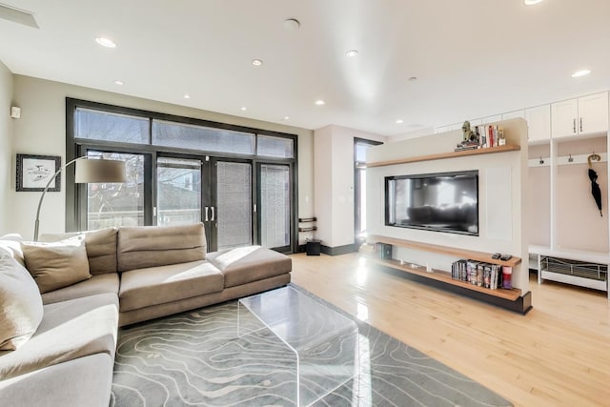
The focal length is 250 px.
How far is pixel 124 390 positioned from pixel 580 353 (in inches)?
137

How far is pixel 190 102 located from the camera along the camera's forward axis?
4.08m

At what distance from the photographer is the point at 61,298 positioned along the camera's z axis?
6.80 ft

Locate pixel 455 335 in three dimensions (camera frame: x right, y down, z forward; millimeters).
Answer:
(1398, 1225, 2375)

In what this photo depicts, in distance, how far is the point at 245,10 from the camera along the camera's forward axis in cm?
204

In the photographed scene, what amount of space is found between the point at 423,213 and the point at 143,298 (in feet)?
12.1

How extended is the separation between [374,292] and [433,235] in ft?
4.15

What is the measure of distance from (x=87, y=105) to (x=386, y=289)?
4.85 meters

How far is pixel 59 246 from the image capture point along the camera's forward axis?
2357mm

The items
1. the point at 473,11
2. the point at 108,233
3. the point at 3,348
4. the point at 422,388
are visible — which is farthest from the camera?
the point at 108,233

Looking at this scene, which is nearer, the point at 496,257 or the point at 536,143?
the point at 496,257

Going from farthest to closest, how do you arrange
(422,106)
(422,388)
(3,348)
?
1. (422,106)
2. (422,388)
3. (3,348)

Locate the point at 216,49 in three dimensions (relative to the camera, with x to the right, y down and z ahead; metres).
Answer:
(-0.89, -1.56, 2.58)

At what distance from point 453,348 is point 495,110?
13.5ft

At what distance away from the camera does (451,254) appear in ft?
10.7

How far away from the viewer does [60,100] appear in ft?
11.0

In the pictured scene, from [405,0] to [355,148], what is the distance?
3990 mm

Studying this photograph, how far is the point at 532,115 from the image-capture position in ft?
13.1

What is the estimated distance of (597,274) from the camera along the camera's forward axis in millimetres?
3307

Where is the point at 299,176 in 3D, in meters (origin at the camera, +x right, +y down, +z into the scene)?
(-0.12, -0.59, 5.64)

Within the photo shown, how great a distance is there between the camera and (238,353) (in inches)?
83.2

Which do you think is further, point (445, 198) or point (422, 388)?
point (445, 198)

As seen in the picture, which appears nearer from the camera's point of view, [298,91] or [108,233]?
[108,233]
